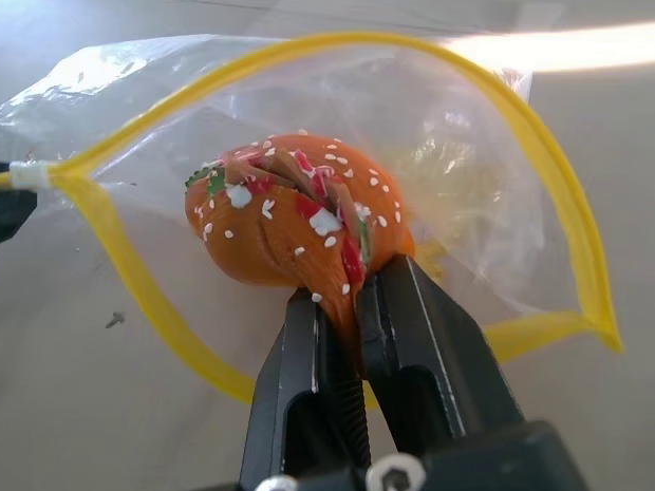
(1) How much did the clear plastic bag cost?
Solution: Can't tell from the photo.
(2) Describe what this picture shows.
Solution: A black gripper is pinching a toy-like sandwich in a sesame-topped bun over an open clear plastic bag with a yellow rim, on a plain grey surface.
(3) Is the point at (292, 208) less than 20 centimeters out from the lens? True or false?
Solution: true
(4) Estimate the distance that separates the point at (292, 208) and the point at (400, 230). I need it in centimeters.
Solution: roughly 2.3 centimeters
